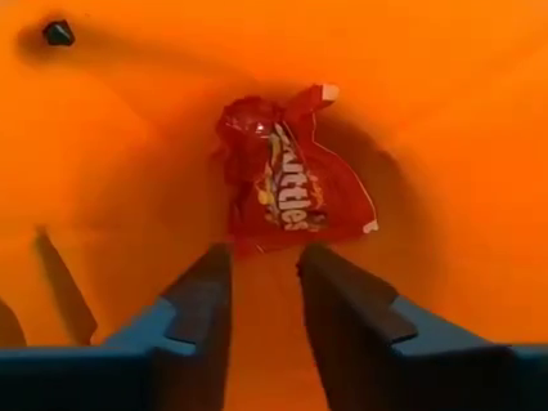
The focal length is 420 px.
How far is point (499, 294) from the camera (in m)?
0.137
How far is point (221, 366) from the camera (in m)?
0.079
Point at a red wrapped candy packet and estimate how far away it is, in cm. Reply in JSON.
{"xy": [291, 187], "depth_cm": 17.3}
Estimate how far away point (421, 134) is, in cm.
15.7
